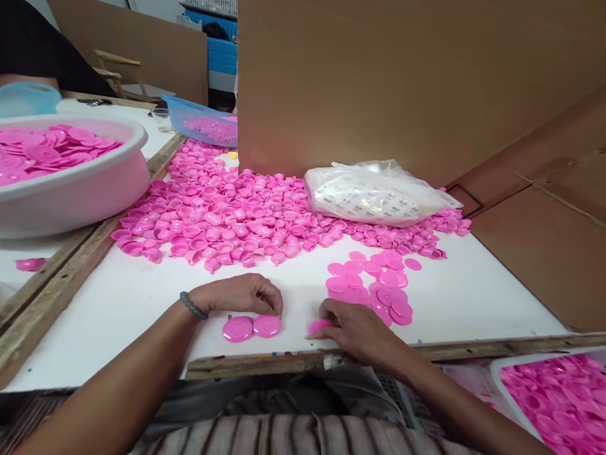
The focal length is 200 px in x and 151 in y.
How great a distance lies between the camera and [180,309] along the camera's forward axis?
0.218 meters

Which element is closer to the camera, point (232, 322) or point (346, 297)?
point (232, 322)

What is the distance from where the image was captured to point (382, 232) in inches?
19.41

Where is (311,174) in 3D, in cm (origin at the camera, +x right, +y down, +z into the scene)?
(1.7, -16.6, 47.7)

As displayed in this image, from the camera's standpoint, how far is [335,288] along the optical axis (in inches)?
14.70

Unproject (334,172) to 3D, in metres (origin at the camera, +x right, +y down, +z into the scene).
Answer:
(0.069, -0.164, 0.456)

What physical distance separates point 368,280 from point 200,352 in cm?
31.7

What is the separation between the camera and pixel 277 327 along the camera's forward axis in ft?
0.946

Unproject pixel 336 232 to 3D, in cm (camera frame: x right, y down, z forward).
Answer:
(7.3, 1.6, 46.1)

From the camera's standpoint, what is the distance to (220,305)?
0.771 ft

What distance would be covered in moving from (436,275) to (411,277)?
2.88 inches

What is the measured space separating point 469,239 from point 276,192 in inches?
23.11

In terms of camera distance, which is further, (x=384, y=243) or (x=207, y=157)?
(x=207, y=157)

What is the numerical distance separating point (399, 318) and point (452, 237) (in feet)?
1.299

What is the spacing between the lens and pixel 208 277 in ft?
1.076

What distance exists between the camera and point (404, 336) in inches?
13.66

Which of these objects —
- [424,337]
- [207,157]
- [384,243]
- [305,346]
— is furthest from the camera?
[207,157]

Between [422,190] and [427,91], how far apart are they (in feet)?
1.113

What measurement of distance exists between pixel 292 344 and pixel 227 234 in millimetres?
256

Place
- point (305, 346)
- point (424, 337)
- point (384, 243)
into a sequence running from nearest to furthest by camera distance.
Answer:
point (305, 346), point (424, 337), point (384, 243)

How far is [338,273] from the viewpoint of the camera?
0.399 metres

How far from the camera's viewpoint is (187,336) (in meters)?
0.218
